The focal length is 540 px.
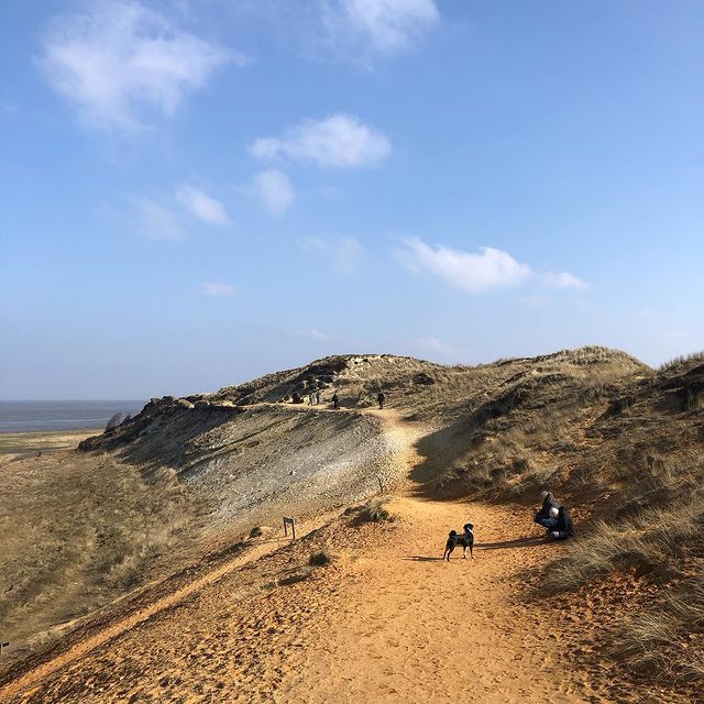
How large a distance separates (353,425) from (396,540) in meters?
18.7

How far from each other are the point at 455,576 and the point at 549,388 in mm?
18574

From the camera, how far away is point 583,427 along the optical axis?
2044 centimetres

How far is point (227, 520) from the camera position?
2206cm

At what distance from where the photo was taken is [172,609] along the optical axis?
37.0 ft

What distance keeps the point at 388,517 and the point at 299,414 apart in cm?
2487

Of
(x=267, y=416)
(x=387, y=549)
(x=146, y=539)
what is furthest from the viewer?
(x=267, y=416)

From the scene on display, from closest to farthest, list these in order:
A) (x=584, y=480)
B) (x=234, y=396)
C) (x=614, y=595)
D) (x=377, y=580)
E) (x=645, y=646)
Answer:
(x=645, y=646) → (x=614, y=595) → (x=377, y=580) → (x=584, y=480) → (x=234, y=396)

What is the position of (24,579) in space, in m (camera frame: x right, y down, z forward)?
(-10.87, 7.55, 18.08)

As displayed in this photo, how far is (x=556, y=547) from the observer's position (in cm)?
1118

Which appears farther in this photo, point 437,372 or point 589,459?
point 437,372

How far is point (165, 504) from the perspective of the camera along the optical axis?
90.8 ft

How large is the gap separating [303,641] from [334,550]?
4840 mm

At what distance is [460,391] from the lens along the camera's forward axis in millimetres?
37844

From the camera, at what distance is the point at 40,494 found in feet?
111

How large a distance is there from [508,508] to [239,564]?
7.67m

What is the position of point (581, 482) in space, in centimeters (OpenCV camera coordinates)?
(632, 359, 1500)

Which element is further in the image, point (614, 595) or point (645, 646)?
point (614, 595)

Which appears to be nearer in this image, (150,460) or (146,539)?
(146,539)

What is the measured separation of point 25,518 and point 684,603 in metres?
28.9

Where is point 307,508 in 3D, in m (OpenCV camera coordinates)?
(-1.68, 5.90, 20.47)

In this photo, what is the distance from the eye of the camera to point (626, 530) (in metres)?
10.1

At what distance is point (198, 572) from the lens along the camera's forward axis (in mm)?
14500
